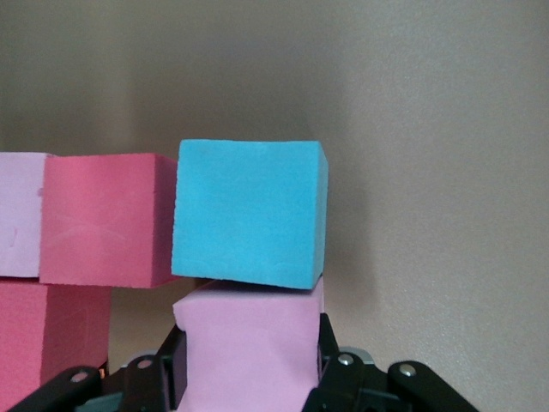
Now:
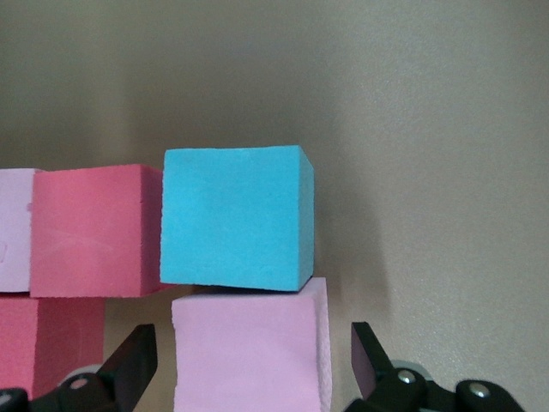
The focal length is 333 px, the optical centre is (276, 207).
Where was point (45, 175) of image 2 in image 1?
[57, 160]
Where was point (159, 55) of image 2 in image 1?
[173, 40]
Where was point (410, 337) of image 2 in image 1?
[418, 338]
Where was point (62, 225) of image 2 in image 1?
[73, 212]
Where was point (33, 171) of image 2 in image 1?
[45, 155]
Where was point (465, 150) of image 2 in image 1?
[484, 152]
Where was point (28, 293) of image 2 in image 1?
[38, 279]
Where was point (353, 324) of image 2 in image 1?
on the gripper
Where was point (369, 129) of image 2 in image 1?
[386, 126]
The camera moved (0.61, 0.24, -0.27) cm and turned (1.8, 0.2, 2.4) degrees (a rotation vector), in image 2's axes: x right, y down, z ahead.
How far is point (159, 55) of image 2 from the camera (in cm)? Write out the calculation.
Same point in image 1: (173, 40)
Lens distortion: small
Without the rotation = (173, 40) rotated by (-1.8, -0.2, -2.4) degrees = (167, 57)
Shift in x = 167 - 159 = 8 px, too small to triangulate
Depth by eye ≈ 21.8 cm
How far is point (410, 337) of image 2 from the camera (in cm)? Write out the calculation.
Same point in image 1: (418, 338)
Lens distortion: small
Without the rotation = (418, 338) rotated by (-1.8, -0.2, -2.4) degrees = (424, 344)
Shift in x = 424 - 410 = 14 px
Pixels from centre = 424 - 276 = 148 px
Depth = (focal length × move right - pixels from centre × move ahead) / shift = (333 × 0.61 - 148 × (-0.27)) / 14 = (203.13 - (-39.96)) / 14 = 243.09 / 14 = 17.4 cm
